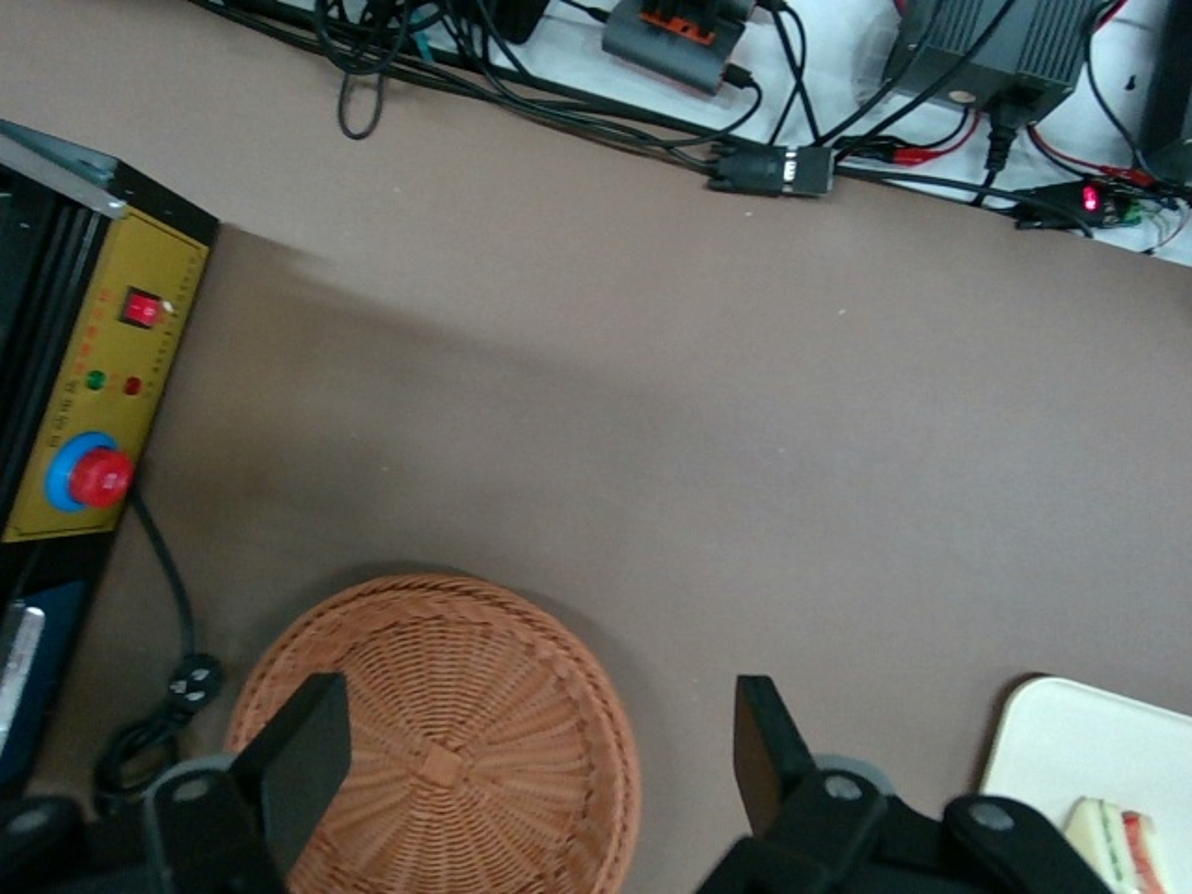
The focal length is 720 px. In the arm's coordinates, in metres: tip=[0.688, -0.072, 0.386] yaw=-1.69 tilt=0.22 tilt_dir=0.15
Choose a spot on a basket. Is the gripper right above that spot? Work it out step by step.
Basket: at (494, 781)
Where the gripper would land: (613, 550)
Error right in the picture ≈ -0.089 m
Error up in the picture ≈ -0.169 m
Picture right, in the arm's axes = (cos(yaw), sin(yaw)) = (cos(-1.69), sin(-1.69)) = (-0.119, -0.993)
Picture up, in the arm's axes = (-sin(yaw), cos(yaw)) = (0.993, -0.119)
Move = error right * picture right + error up * picture up = -0.089 * (-0.119, -0.993) + (-0.169) * (0.993, -0.119) = (-0.157, 0.108) m
Goal = tip + move = (0.688, -0.072) + (-0.157, 0.108) = (0.531, 0.036) m
Distance to move = sqrt((-0.157)^2 + 0.108^2) = 0.191 m
Lined up (within 0.02 m)? 0.191 >= 0.02, so no
